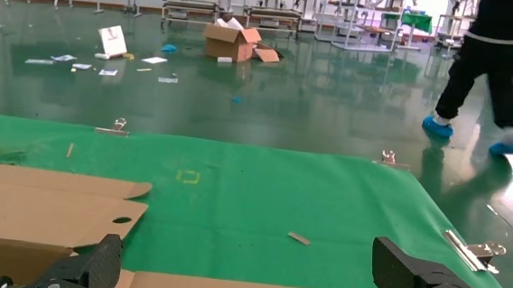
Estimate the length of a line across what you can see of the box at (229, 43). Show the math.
Actual size ≈ 57.1 cm
Endpoints: (206, 41), (252, 45)
Apparent size = √((252 − 206)² + (45 − 41)²) = 46 px
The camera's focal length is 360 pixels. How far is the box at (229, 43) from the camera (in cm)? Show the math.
Distance from the camera = focal length × actual size ÷ apparent size = 360 × 57.1 ÷ 46 = 446.9 cm
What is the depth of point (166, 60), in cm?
420.8
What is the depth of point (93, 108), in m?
2.71
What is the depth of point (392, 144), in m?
2.48
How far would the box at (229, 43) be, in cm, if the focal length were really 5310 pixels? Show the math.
Distance from the camera = focal length × actual size ÷ apparent size = 5310 × 57.1 ÷ 46 = 6591.3 cm
